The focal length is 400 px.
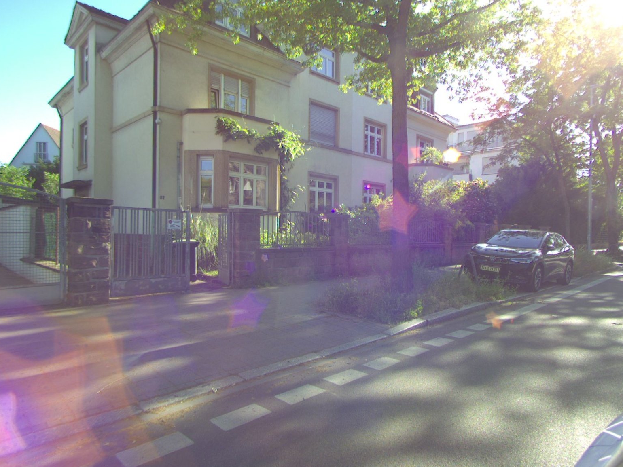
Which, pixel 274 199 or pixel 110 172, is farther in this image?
pixel 110 172

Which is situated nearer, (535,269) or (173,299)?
(173,299)

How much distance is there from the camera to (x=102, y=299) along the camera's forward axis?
23.0 feet

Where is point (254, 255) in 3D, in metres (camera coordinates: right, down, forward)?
(-1.36, 0.50, 9.44)

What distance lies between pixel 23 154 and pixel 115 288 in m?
57.1

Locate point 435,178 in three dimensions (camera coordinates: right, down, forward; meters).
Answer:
(7.08, -3.07, 23.37)

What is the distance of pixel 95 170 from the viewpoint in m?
15.4

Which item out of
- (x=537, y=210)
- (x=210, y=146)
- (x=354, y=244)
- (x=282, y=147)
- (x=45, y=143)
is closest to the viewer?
(x=354, y=244)

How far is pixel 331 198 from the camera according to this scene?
19.6 meters

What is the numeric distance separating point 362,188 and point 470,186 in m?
8.89

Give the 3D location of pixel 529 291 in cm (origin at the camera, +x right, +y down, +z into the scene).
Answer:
(560, 143, 1062)

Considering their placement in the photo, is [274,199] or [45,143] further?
[45,143]

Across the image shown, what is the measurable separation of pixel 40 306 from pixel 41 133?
5632 centimetres

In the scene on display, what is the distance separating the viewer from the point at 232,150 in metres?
13.5

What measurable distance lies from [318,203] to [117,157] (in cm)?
1005

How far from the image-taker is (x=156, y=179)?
42.5 feet

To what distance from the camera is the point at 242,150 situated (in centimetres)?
1374

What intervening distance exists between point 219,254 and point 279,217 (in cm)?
599

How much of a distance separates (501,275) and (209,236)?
7.90 m

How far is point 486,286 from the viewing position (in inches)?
372

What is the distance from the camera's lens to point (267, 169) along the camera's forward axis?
14.8 meters

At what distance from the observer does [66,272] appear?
689 cm

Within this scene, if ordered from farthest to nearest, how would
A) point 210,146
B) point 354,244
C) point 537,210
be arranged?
point 537,210
point 210,146
point 354,244
